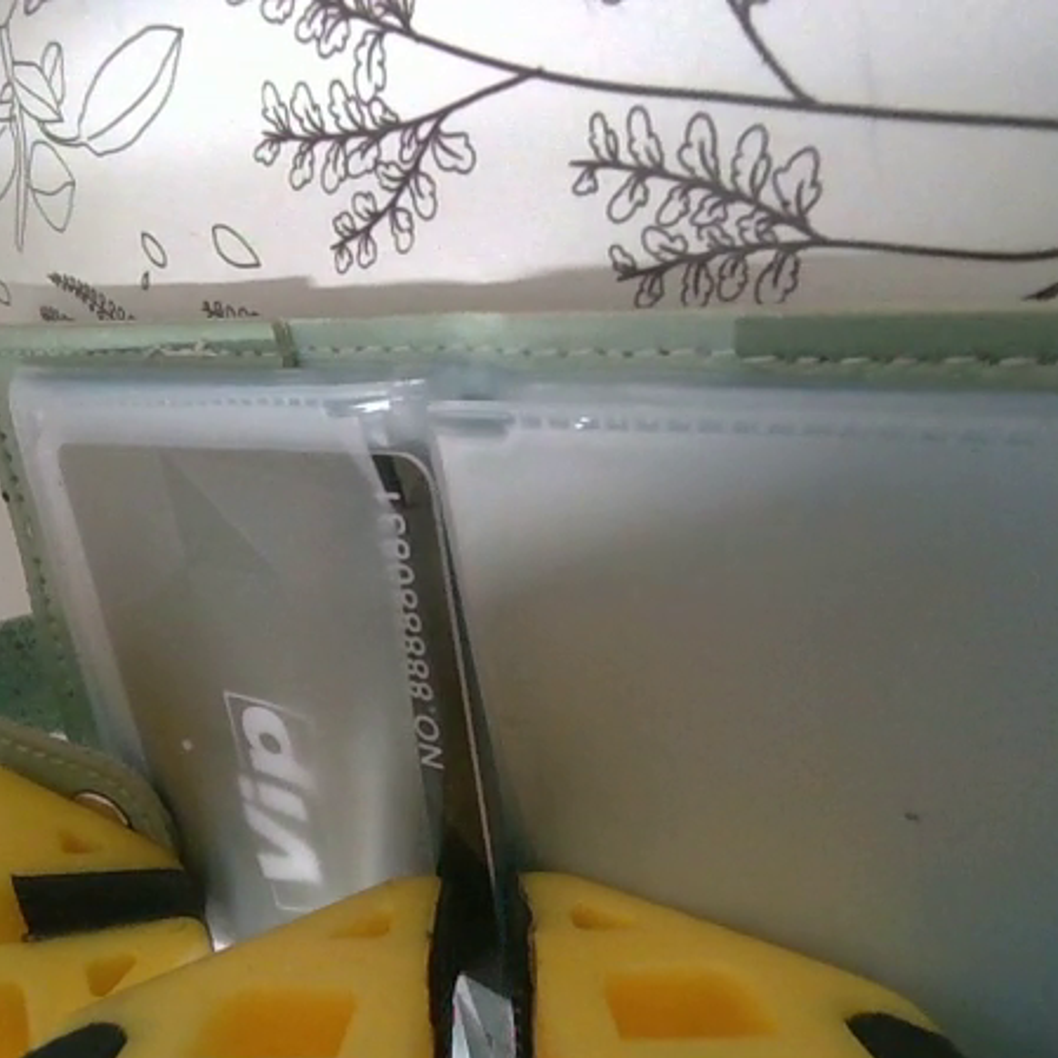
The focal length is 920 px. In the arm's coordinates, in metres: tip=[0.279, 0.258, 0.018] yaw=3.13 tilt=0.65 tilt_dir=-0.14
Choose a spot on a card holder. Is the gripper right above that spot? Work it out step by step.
Card holder: pixel (698, 342)
Going straight down, the gripper lands at: (480, 915)
Gap right in the picture ~ 0.017 m
Gap up in the picture ~ 0.057 m
Picture right, in the arm's axes = (cos(yaw), sin(yaw)) = (cos(3.13), sin(3.13)) = (-1.000, 0.012)
Picture up, in the arm's axes = (-sin(yaw), cos(yaw)) = (-0.012, -1.000)
Move = gap right * picture right + gap up * picture up = 0.017 * (-1.000, 0.012) + 0.057 * (-0.012, -1.000) = (-0.018, -0.057) m
New position = tip + move = (0.279, 0.258) + (-0.018, -0.057) = (0.261, 0.201) m
Distance to move = sqrt((-0.018)**2 + (-0.057)**2) = 0.060 m
Lined up (within 0.02 m)? 0.060 >= 0.02, so no
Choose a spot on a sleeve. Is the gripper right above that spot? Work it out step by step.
Sleeve: pixel (816, 710)
Going straight down, the gripper lands at: (480, 915)
Gap right in the picture ~ 0.031 m
Gap up in the picture ~ 0.033 m
Picture right, in the arm's axes = (cos(yaw), sin(yaw)) = (cos(3.13), sin(3.13)) = (-1.000, 0.012)
Picture up, in the arm's axes = (-sin(yaw), cos(yaw)) = (-0.012, -1.000)
Move = gap right * picture right + gap up * picture up = 0.031 * (-1.000, 0.012) + 0.033 * (-0.012, -1.000) = (-0.031, -0.033) m
New position = tip + move = (0.279, 0.258) + (-0.031, -0.033) = (0.248, 0.225) m
Distance to move = sqrt((-0.031)**2 + (-0.033)**2) = 0.045 m
Lined up (within 0.02 m)? 0.045 >= 0.02, so no
